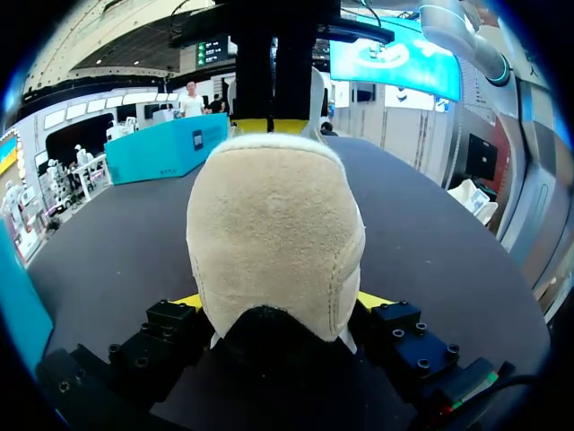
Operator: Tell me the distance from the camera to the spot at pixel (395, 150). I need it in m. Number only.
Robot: 3.77
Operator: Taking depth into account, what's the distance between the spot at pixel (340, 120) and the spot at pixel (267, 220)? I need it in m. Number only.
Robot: 6.99
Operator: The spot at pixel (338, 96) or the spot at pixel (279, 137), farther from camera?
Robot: spot at pixel (338, 96)
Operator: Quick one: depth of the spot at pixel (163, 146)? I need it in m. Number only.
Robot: 0.35
